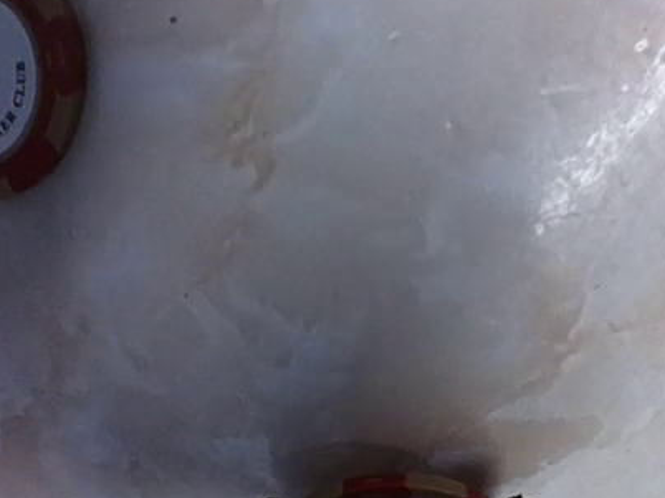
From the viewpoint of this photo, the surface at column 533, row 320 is 8.7 centimeters away.
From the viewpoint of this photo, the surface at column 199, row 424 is 10.0 centimeters away.
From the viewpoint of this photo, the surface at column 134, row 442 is 10.3 centimeters away.
